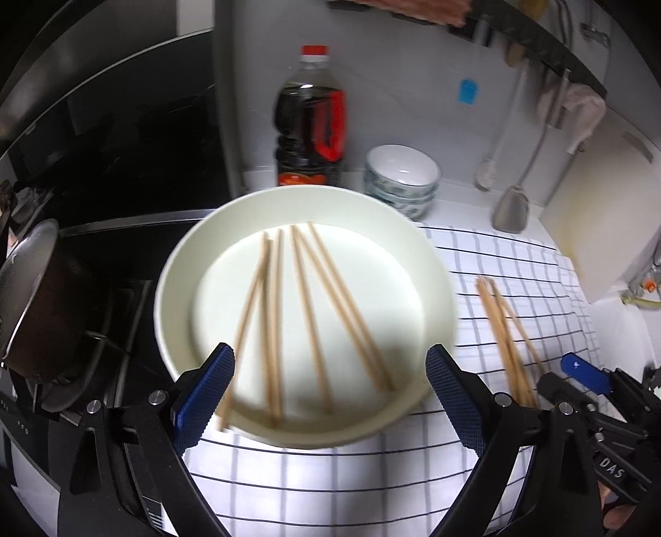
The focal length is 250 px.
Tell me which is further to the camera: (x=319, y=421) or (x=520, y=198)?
(x=520, y=198)

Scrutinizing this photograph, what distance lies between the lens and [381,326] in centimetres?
26.5

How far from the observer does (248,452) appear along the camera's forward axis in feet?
0.617

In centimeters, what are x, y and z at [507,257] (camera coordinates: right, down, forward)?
(31.9, -3.3, 37.6)

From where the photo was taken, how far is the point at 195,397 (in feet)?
0.231

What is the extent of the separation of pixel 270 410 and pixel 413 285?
0.215m

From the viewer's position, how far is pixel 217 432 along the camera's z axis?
192mm

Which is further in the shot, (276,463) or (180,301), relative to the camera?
(180,301)

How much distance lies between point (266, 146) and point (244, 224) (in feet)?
0.577

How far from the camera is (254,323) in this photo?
0.832 feet

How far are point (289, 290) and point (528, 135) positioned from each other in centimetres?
53.8

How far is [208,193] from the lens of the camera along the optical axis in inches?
14.13

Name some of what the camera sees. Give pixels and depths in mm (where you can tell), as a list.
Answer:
- dark sauce bottle (310, 120): 269 mm
- black stove (129, 258): 322 mm
- big white bowl (429, 264): 270 mm
- dark pot (41, 306)

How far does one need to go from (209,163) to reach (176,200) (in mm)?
99

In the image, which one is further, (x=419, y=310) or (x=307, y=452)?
(x=419, y=310)

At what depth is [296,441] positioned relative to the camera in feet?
0.481

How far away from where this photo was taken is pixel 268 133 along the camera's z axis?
36.9 centimetres

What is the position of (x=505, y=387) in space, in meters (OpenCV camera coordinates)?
(0.225, 0.143, 0.246)
